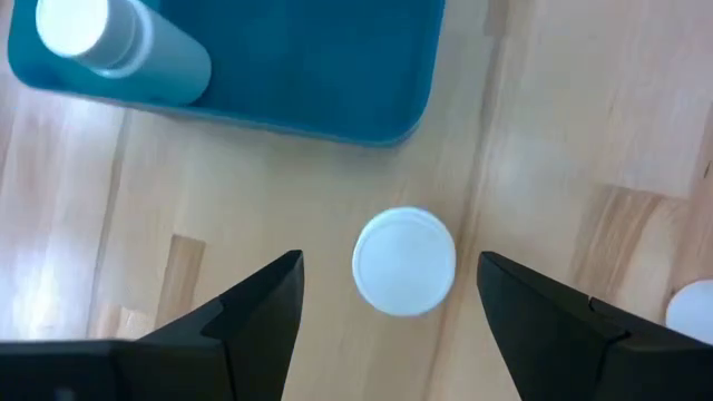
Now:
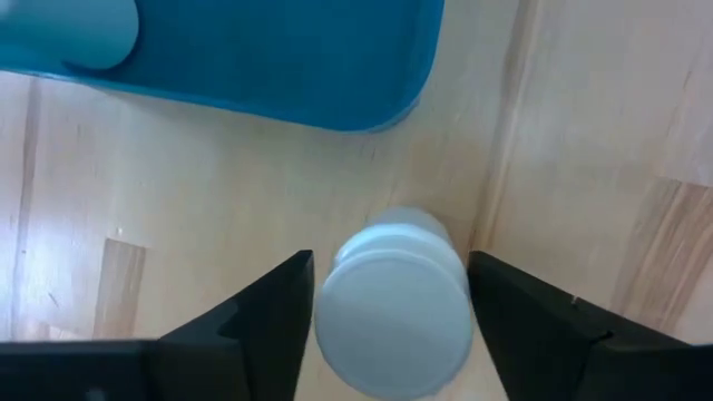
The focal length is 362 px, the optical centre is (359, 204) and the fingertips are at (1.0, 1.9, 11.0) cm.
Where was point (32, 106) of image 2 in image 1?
[123, 133]
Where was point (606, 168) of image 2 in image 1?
[558, 178]
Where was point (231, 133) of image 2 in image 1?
[276, 152]
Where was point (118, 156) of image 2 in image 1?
[187, 170]
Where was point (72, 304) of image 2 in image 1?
[142, 287]
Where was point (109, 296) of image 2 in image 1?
[172, 281]
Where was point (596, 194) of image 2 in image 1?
[552, 196]
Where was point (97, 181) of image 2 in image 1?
[169, 189]
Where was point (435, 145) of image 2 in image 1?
[430, 161]
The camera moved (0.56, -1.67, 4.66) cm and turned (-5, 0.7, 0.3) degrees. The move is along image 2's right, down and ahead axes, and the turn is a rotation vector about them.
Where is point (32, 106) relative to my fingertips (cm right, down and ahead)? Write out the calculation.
In image 1: (123, 133)
Lens distortion: small
Without the rotation = (123, 133) rotated by (5, -0.7, -0.3) degrees = (111, 100)
Disparity in x = 111 - 32 = 79 px
Pixels from centre = 111 - 359 = -248 px
Depth = (focal length × move right - pixels from centre × move ahead) / disparity = (362 × 0.56 - (-248) × 4.66) / 79 = (202.72 - (-1155.68)) / 79 = 1358.4 / 79 = 17.2 cm
Right of the camera ≈ -15.8 cm
Down from the camera ≈ -4.7 cm
From the fingertips = (right, down, depth) - fingertips = (-15.8, -4.7, 17.2) - (1.0, 1.9, 11.0) = (-16.8, -6.6, 6.2) cm
Between the fingers? no
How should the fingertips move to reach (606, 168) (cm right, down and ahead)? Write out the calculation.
In image 1: (558, 178)
Lens distortion: small
Without the rotation = (558, 178) rotated by (5, -0.7, -0.3) degrees = (554, 145)
Disparity in x = 554 - 606 = -52 px
Pixels from centre = 554 - 359 = 195 px
Depth = (focal length × move right - pixels from centre × move ahead) / disparity = (362 × 0.56 - 195 × 4.66) / (-52) = (202.72 - 908.7) / (-52) = -705.98 / (-52) = 13.6 cm
Right of the camera = (x - centre x) × depth / focal length = (606 - 359) × 13.6 / 362 = 9.3 cm
Down from the camera = (y - centre y) × depth / focal length = (168 - 204) × 13.6 / 362 = -1.4 cm
From the fingertips = (right, down, depth) - fingertips = (9.3, -1.4, 13.6) - (1.0, 1.9, 11.0) = (8.3, -3.3, 2.6) cm
Between the fingers? no
